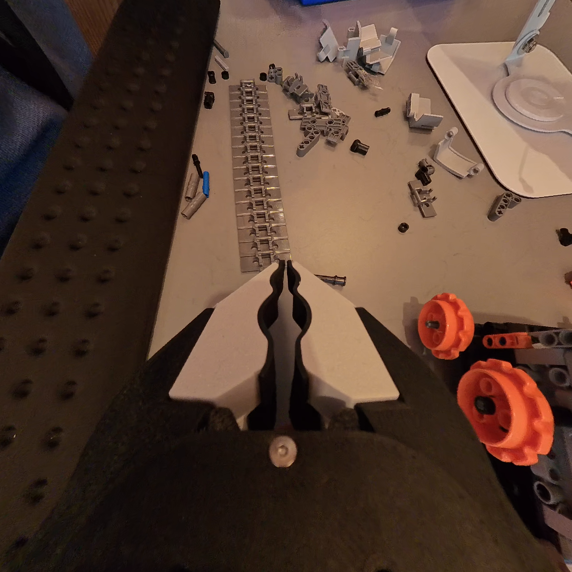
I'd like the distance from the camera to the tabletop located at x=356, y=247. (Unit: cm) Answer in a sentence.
The range from the camera to the tabletop located at x=356, y=247 is 19.2 centimeters.
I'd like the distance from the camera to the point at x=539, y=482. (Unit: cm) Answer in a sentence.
The range from the camera to the point at x=539, y=482 is 10.5 centimeters.
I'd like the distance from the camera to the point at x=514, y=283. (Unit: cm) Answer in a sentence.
The range from the camera to the point at x=514, y=283 is 18.9 centimeters.
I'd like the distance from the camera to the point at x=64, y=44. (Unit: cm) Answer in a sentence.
The range from the camera to the point at x=64, y=44 is 21.2 centimeters.
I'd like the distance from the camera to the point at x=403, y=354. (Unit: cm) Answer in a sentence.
The range from the camera to the point at x=403, y=354 is 7.6 centimeters.
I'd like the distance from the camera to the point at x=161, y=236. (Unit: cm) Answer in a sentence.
The range from the camera to the point at x=161, y=236 is 17.2 centimeters.
